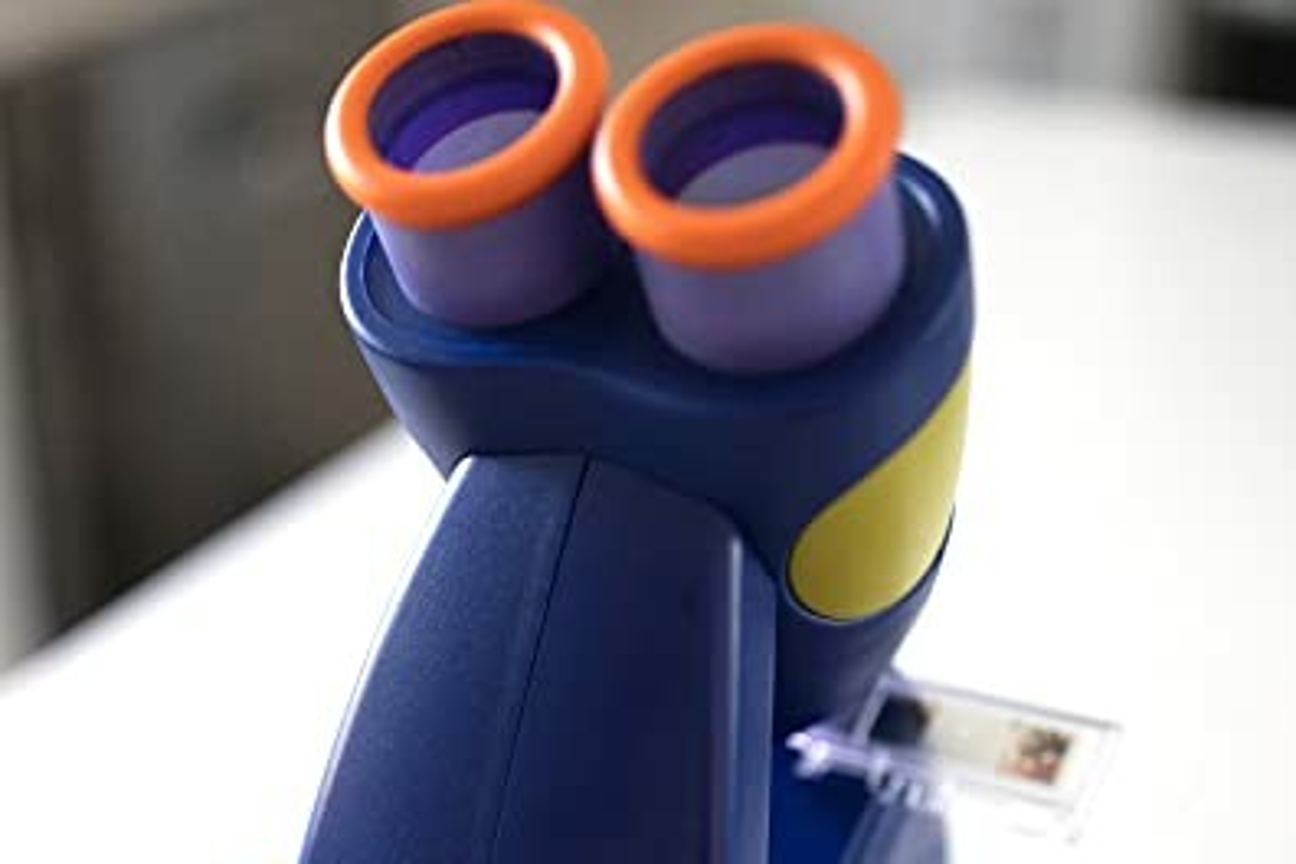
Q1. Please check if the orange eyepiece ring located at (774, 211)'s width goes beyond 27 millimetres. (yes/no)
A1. yes

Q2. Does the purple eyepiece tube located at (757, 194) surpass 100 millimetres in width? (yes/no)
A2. no

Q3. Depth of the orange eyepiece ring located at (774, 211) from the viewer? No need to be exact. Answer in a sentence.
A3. The camera depth at the orange eyepiece ring located at (774, 211) is 628 millimetres.

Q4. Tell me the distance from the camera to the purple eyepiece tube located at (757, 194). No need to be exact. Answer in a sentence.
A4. In camera coordinates, the purple eyepiece tube located at (757, 194) has a depth of 648 millimetres.

